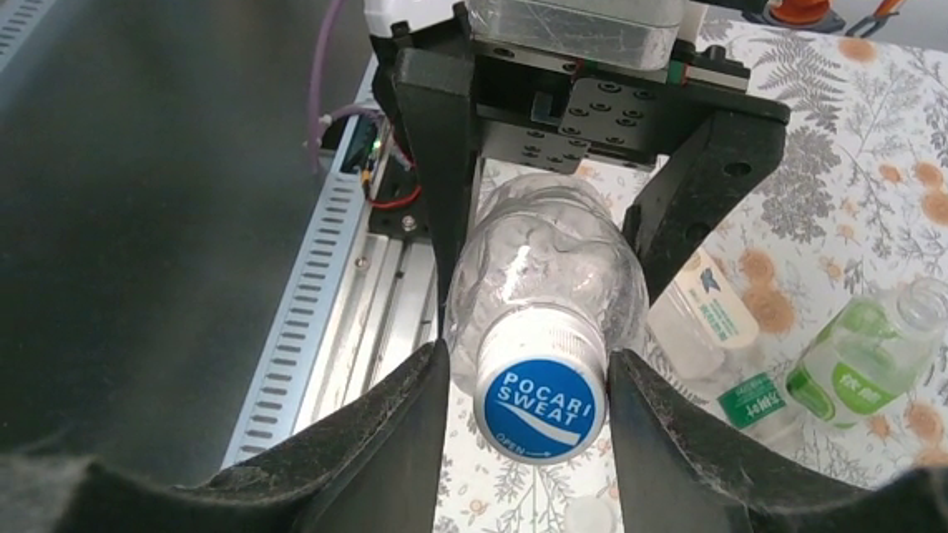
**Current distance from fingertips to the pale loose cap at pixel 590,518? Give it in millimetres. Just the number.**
329

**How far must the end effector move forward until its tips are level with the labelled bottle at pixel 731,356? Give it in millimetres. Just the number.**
171

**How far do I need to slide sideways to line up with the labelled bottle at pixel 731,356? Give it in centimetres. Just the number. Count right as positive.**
13.8

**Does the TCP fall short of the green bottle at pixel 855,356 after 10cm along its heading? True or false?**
true

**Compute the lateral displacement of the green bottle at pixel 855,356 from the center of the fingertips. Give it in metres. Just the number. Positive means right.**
0.200

